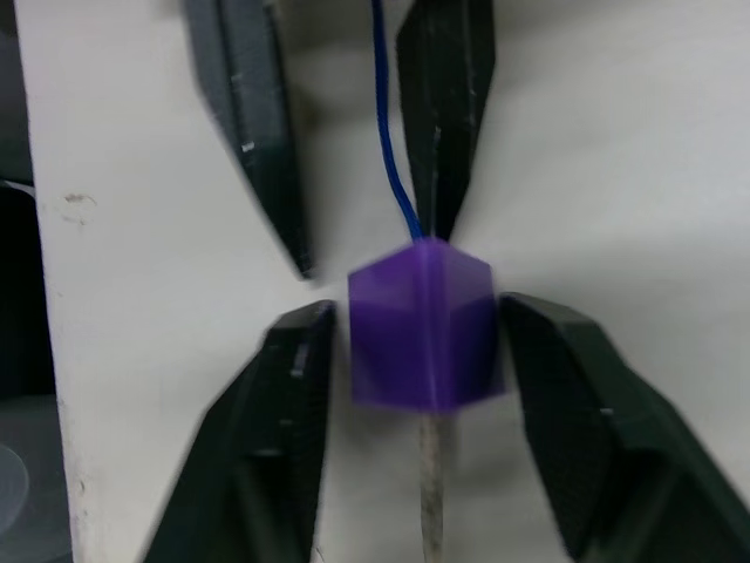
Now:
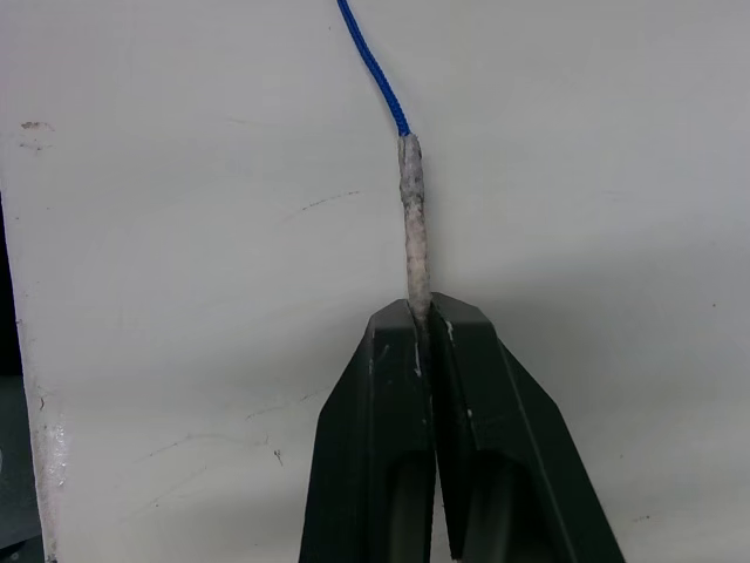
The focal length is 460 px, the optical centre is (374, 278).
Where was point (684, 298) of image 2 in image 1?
out of view
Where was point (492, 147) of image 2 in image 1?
[547, 228]
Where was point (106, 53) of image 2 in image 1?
[149, 124]
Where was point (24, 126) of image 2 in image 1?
[67, 198]
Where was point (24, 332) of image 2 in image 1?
[65, 413]
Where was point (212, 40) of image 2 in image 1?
hidden
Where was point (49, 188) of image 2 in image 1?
[92, 263]
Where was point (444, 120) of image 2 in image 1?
[496, 199]
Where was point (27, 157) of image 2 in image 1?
[70, 231]
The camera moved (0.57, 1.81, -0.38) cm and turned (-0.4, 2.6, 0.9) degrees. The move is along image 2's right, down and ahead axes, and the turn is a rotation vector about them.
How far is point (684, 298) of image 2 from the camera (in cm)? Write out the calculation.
Match in image 1: out of view, so can't triangulate
Depth ≈ 10.1 cm
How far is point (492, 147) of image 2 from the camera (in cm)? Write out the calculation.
Match in image 1: (547, 228)
Lens distortion: small
With the camera's turn undone = (547, 228) rotated by (0.4, -2.6, -0.9) degrees = (523, 223)
Shift in y = 223 - 147 = 76 px
Pixels from centre = 223 - 278 = -55 px
Depth = (focal length · move down - pixels from centre · move ahead) / shift = (460 · 1.81 - (-55) · (-0.38)) / 76 = (832.6 - 20.9) / 76 = 811.7 / 76 = 10.7 cm
